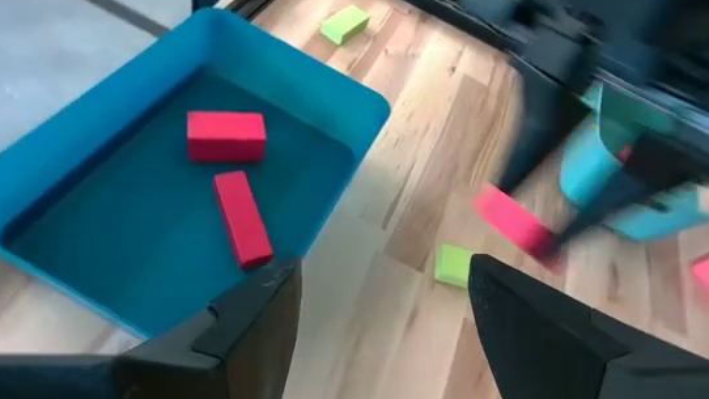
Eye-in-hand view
If you cut the picture in two and binned the half without the red cube @ (225, 134), which half, left or right, did you bin?
right

Were the photo printed and hung upside down on a wall, which of the yellow-green block @ (344, 25) or the red oblong block @ (242, 217) would be seen nearer the floor?
the yellow-green block

From the camera's spot, on which side of the yellow-green block @ (344, 25) should I tell someone to look for the red cube @ (225, 134), left or right?
left

If the image centre were the origin and the x-axis pointed right, would the red oblong block @ (242, 217)'s x value be negative or positive?
negative

Starting a slow upward pan at the bottom of the picture, which would a viewer see before the other: the red cube @ (225, 134) or the red oblong block @ (242, 217)?
the red oblong block

